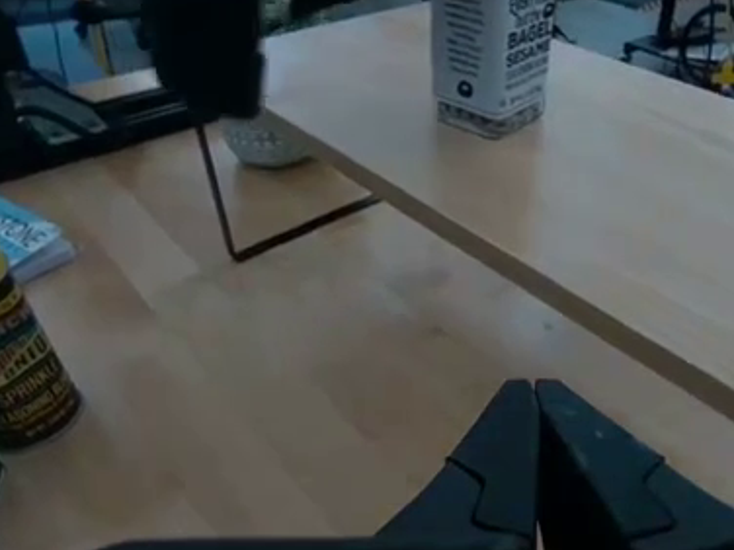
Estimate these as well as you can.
(1) What's the camera's distance to the spot at (580, 221)?
1) 42.0 cm 2) 24.1 cm 3) 13.8 cm
Solution: 2
(2) Estimate depth: the spot at (239, 465).
1) 34.2 cm 2) 148.5 cm 3) 71.3 cm
Solution: 1
(3) I'm checking: the spot at (457, 268) further than 30 cm from the camera?
1) Yes 2) No
Solution: 1
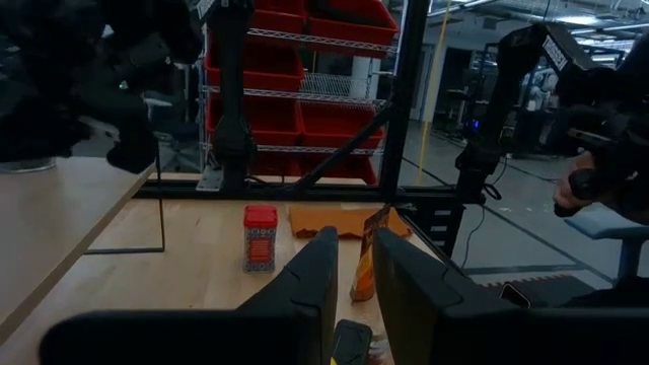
(4) What's the camera's distance to the spot at (578, 17)?
1) 218.1 cm 2) 427.0 cm 3) 835.9 cm 4) 111.4 cm
Solution: 2
(5) Estimate depth: the spot at (188, 24).
1) 34.7 cm 2) 144.9 cm 3) 71.0 cm
Solution: 1
(6) I'm checking: the spot at (287, 158) further than 500 cm from the camera?
1) Yes 2) No
Solution: 2
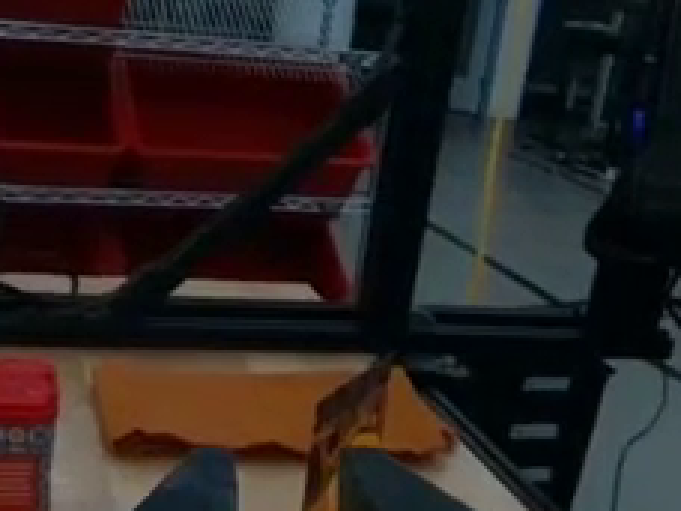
(7) What's the camera's distance to the spot at (43, 132)?
1) 68.8 cm 2) 209.1 cm 3) 119.9 cm
Solution: 2
(8) Estimate depth: the spot at (16, 162).
1) 368.1 cm 2) 195.9 cm 3) 691.7 cm
Solution: 2
(9) I'm checking: the spot at (297, 79) further than 400 cm from the camera?
1) Yes 2) No
Solution: 2
